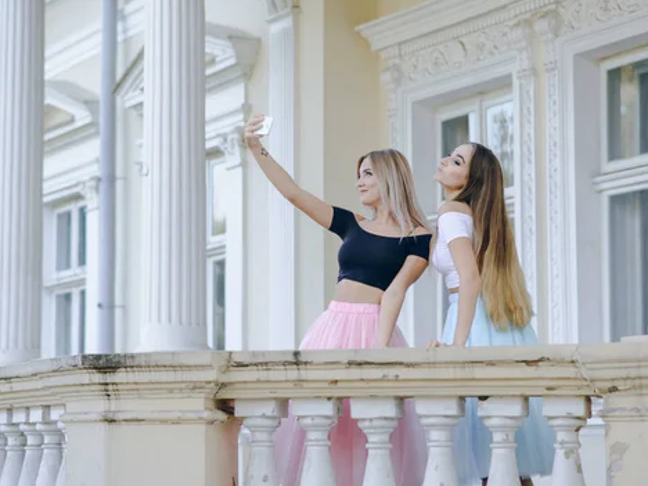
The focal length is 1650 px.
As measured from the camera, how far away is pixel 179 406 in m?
4.29

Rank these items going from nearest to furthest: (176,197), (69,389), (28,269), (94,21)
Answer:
(69,389) → (176,197) → (28,269) → (94,21)

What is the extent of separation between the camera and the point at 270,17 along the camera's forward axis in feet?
35.4

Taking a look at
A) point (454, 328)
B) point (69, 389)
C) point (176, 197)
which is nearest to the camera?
point (69, 389)

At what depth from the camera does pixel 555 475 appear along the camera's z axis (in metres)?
3.91

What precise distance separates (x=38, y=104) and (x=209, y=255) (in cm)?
219

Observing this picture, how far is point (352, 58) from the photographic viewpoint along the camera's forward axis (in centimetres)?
1041

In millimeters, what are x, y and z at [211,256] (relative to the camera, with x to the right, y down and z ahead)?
(-825, 101, 12086)

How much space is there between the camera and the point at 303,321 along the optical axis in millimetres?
10372

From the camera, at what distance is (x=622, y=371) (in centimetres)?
380

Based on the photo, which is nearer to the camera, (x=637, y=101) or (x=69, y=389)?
(x=69, y=389)

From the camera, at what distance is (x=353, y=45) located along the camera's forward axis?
10.4 meters

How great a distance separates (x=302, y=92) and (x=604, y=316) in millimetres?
2719

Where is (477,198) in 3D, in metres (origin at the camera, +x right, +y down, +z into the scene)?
(0.50, -0.14, 5.34)

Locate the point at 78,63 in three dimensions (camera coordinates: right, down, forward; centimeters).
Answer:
(-205, -150, 1378)

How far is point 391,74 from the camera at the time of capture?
10295mm

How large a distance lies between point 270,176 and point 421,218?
0.52m

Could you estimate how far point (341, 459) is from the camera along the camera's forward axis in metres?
4.70

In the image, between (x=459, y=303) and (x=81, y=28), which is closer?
(x=459, y=303)

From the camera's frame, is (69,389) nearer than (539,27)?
Yes

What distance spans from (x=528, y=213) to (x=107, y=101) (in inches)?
189

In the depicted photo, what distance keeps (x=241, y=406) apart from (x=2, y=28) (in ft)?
21.6

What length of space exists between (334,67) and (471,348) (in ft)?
21.4
